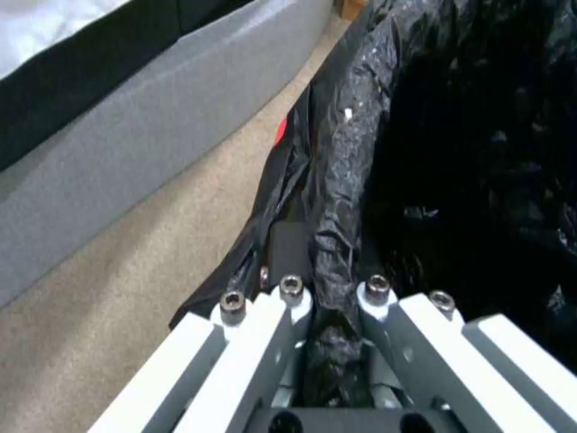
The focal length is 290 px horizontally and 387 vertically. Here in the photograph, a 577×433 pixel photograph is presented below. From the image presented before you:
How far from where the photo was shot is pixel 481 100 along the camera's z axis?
0.186 metres

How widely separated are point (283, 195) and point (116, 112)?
38.7cm

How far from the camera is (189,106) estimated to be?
1.711 feet

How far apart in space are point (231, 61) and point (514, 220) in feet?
1.616

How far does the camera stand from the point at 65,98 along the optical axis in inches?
13.50

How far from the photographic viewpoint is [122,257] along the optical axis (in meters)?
0.486

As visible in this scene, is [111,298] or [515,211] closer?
[515,211]

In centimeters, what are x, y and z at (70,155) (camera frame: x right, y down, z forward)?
(-29.0, -6.0, 38.6)

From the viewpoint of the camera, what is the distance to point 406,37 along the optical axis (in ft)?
0.435

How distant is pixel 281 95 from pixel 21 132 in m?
0.541

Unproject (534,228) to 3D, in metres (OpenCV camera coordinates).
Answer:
(0.171, 0.007, 0.201)

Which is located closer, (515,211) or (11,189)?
(515,211)

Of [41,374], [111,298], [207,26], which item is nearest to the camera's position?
[41,374]

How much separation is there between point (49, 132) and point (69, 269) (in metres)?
0.192

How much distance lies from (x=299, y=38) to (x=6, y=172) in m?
0.605

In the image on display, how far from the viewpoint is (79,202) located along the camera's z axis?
43.2 centimetres

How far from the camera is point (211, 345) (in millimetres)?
76

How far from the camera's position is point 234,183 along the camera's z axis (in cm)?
60.0

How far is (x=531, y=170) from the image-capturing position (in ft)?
0.644

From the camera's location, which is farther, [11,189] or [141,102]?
[141,102]

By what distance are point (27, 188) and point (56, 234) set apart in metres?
0.082

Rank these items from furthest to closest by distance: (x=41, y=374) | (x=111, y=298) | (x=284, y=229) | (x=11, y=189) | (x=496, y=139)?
(x=111, y=298), (x=41, y=374), (x=11, y=189), (x=496, y=139), (x=284, y=229)

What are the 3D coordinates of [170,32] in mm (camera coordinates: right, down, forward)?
(-183, -214, 454)
